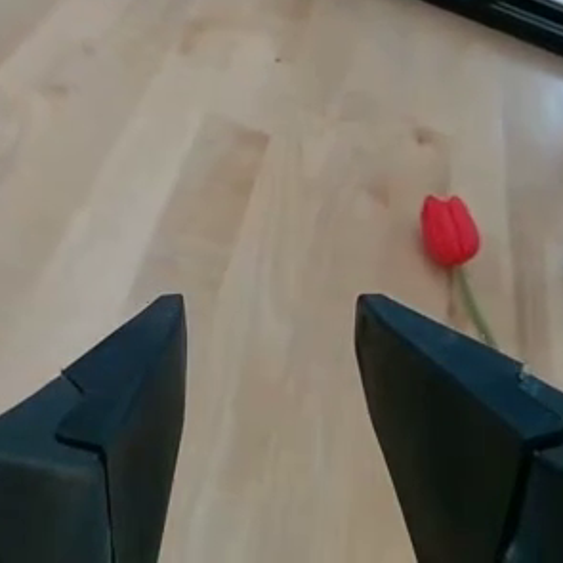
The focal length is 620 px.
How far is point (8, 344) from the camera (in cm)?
30.6
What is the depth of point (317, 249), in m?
0.393
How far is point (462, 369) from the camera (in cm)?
7.6
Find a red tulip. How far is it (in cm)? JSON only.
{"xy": [449, 228], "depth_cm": 39.4}
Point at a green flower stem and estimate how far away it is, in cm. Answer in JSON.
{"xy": [462, 277], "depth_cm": 40.8}
